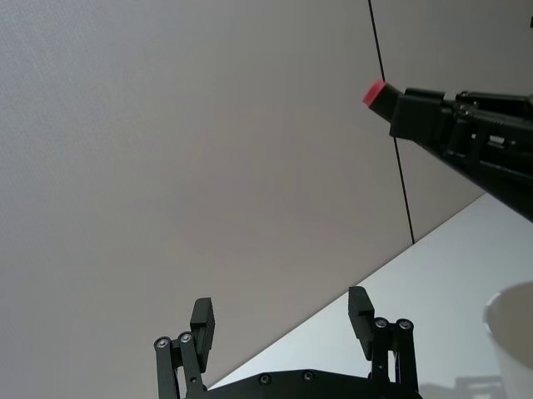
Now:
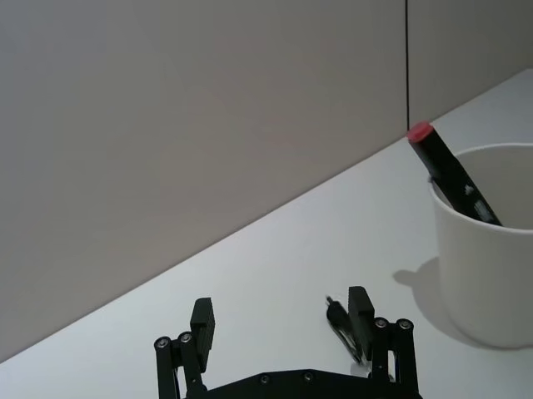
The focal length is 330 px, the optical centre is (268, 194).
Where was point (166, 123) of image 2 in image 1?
[177, 262]
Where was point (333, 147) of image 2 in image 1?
[341, 266]
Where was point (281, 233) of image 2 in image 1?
[294, 364]
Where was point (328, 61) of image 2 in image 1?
[328, 189]
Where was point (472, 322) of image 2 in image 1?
out of view
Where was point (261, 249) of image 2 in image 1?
hidden
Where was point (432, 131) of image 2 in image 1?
moved
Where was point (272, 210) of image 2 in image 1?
[284, 336]
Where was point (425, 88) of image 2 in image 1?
[423, 201]
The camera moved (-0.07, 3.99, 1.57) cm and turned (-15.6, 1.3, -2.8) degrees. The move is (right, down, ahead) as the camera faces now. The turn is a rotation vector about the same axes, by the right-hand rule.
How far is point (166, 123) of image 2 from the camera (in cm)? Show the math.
Match in image 1: (177, 262)
Lens distortion: small
With the camera's turn undone = (177, 262) rotated by (15.6, -1.3, 2.8) degrees = (169, 167)
Disparity in y = 167 - 123 = 44 px
Pixels from centre = 167 - 194 = -27 px
Depth = (focal length × move down - pixels from centre × move ahead) / disparity = (330 × 3.99 - (-27) × 1.57) / 44 = (1316.7 - (-42.39)) / 44 = 1359.09 / 44 = 30.9 cm
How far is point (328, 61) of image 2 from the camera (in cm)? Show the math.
Match in image 1: (328, 189)
Lens distortion: small
With the camera's turn undone = (328, 189) rotated by (15.6, -1.3, 2.8) degrees = (325, 100)
Disparity in y = 100 - 61 = 39 px
Pixels from centre = 100 - 194 = -94 px
Depth = (focal length × move down - pixels from centre × move ahead) / disparity = (330 × 3.99 - (-94) × 1.57) / 39 = (1316.7 - (-147.58)) / 39 = 1464.28 / 39 = 37.5 cm
